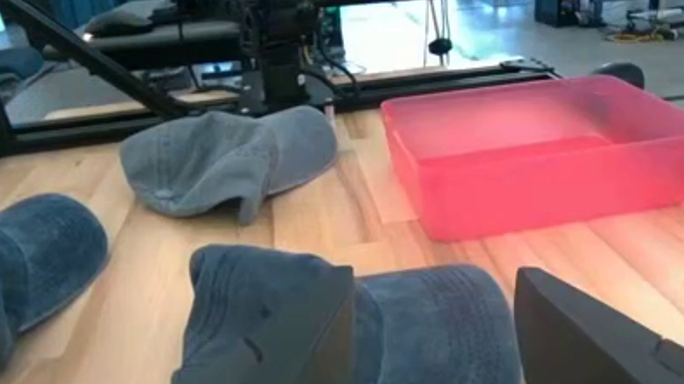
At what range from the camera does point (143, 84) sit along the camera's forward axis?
29.10 inches

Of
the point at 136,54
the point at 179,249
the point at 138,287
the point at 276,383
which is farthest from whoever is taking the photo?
the point at 136,54

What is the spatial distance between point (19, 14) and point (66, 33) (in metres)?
0.05

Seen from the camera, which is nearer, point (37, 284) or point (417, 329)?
point (417, 329)

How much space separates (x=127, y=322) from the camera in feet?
1.31

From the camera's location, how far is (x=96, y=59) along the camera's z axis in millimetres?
711

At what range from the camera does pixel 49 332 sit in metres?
0.40

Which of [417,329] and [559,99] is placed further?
[559,99]

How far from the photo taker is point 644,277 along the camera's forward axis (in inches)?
14.81

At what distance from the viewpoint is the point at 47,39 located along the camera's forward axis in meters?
0.69

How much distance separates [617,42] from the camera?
3.65 meters

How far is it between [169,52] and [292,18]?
371 mm

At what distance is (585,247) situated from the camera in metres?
0.42

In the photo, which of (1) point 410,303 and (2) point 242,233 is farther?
(2) point 242,233

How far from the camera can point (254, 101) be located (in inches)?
29.53

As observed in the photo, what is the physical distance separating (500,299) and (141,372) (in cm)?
22.1

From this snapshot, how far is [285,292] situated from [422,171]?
164 mm

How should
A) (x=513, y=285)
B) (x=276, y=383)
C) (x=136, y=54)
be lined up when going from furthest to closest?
(x=136, y=54)
(x=513, y=285)
(x=276, y=383)

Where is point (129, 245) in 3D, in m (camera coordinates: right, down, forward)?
(-0.179, 0.046, 0.494)

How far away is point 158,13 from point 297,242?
0.75 meters

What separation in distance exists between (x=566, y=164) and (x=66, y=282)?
0.39 meters

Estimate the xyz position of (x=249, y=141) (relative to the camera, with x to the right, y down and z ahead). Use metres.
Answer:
(-0.086, -0.048, 0.543)

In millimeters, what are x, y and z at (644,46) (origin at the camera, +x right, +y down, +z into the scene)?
(2036, -980, 3606)
